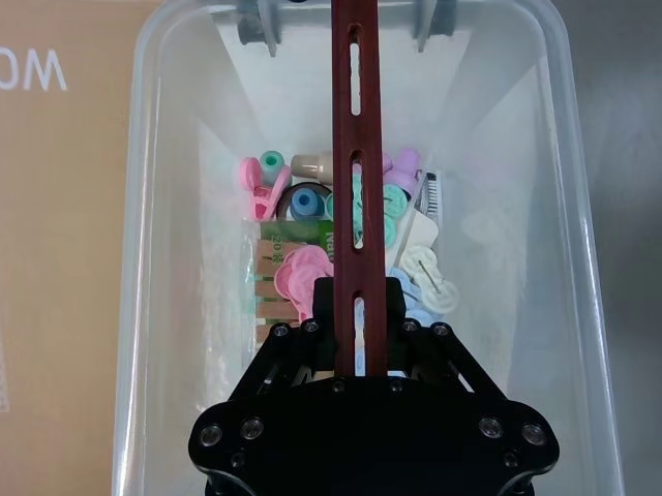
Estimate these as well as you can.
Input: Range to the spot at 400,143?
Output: From the viewpoint of this photo, the spot at 400,143 is 350 millimeters away.
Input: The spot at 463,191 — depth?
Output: Looking through the camera, the spot at 463,191 is about 342 millimeters away.
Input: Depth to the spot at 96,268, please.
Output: The photo places the spot at 96,268 at a depth of 426 millimeters.
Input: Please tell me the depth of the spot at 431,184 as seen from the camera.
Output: In camera coordinates, the spot at 431,184 has a depth of 356 millimeters.
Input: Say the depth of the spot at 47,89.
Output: The camera is separated from the spot at 47,89 by 392 millimeters.
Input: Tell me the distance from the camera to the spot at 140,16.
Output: Looking through the camera, the spot at 140,16 is about 379 millimeters away.
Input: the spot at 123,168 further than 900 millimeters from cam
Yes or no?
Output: no
